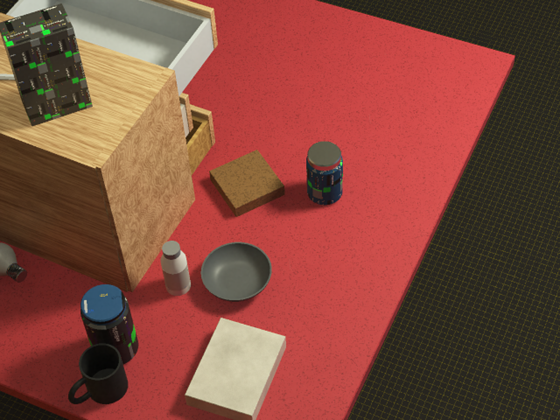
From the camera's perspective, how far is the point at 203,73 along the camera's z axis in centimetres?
230.9

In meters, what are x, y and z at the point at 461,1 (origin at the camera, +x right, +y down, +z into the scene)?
(0.525, -0.603, 3.301)

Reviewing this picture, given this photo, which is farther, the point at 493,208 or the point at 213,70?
the point at 493,208

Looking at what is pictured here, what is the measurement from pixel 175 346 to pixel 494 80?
2.783 feet

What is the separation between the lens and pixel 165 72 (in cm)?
184.2

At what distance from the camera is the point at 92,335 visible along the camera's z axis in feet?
5.981

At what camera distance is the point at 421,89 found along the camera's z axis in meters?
2.255

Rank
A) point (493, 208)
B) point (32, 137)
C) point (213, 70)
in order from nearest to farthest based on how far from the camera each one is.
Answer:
point (32, 137)
point (213, 70)
point (493, 208)

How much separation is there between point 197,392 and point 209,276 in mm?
239

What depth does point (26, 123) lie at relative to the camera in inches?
70.27

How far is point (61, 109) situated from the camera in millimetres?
1779

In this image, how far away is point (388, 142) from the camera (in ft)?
7.133

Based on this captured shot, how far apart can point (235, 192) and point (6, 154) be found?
1.456ft

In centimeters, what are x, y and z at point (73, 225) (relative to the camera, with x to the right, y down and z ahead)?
(-34.1, 2.5, 189.1)

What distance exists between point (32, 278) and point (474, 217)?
1.223 m

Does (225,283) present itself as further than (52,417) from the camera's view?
No

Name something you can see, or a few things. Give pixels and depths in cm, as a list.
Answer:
- bottle [175, 269]: 191.5 cm
- box [235, 371]: 184.0 cm

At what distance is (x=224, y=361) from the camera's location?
1.852 m
